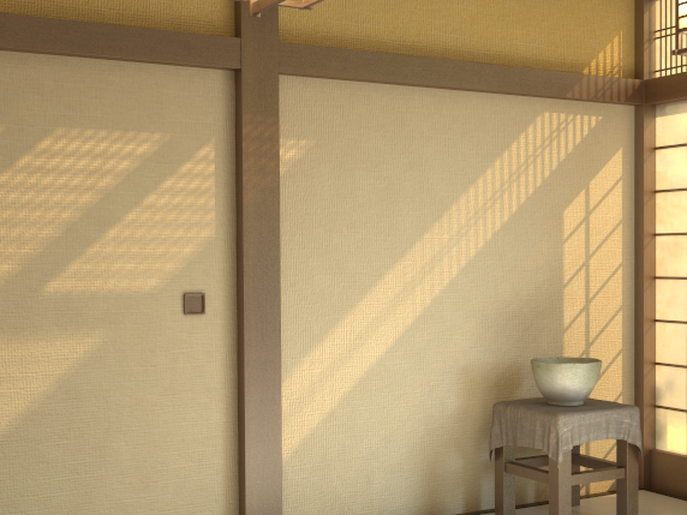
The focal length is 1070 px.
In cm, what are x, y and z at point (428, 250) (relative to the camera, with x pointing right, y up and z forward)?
(44, 4, 550)

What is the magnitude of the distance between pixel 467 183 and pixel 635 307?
1.37m

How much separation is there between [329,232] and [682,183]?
2.14m

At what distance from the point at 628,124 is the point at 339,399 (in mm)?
2409

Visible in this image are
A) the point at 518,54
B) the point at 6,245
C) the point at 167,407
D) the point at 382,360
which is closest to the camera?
the point at 6,245

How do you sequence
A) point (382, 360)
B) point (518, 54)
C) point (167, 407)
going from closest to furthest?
point (167, 407)
point (382, 360)
point (518, 54)

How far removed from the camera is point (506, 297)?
574 centimetres

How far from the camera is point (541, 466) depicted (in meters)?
5.60

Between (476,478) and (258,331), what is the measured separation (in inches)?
60.6

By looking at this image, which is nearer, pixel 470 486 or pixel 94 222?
pixel 94 222

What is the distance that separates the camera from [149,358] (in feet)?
15.7

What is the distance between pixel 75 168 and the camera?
15.2 ft

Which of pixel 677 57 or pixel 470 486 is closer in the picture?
pixel 470 486

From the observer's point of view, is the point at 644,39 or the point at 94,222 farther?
the point at 644,39

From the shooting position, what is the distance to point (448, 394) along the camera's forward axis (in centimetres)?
556

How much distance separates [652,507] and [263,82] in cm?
303

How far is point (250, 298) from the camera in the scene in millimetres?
4939

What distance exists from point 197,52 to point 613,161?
8.45 ft

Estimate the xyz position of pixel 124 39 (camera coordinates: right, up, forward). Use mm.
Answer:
(-949, 947, 4663)

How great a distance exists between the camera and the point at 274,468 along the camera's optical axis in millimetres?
4994

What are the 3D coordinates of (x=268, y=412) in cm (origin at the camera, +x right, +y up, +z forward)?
(-35, -73, 498)

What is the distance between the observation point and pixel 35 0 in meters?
4.55

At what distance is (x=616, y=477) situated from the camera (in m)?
5.27
